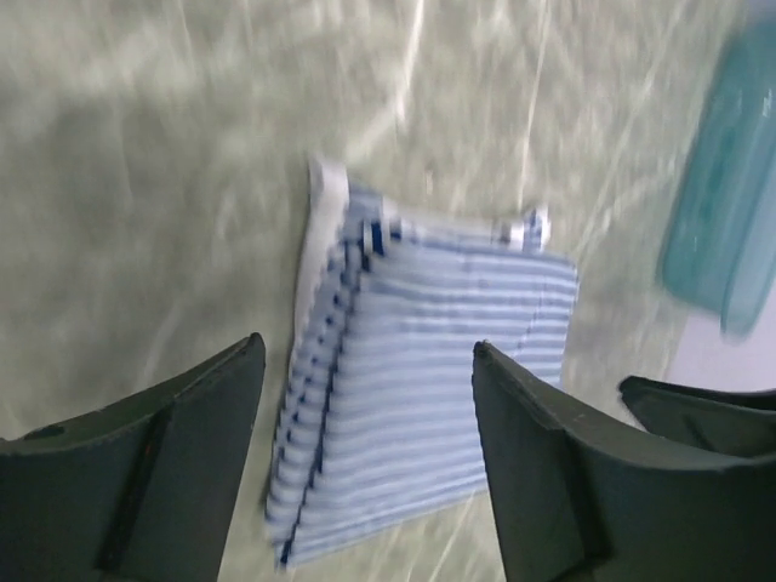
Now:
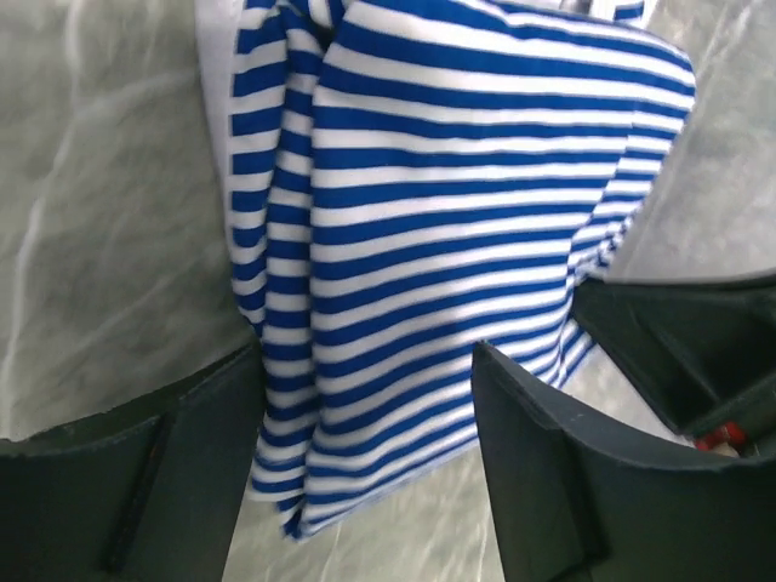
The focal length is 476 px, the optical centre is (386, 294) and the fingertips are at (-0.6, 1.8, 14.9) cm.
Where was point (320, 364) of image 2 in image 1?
[326, 433]
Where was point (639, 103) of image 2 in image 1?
[542, 285]
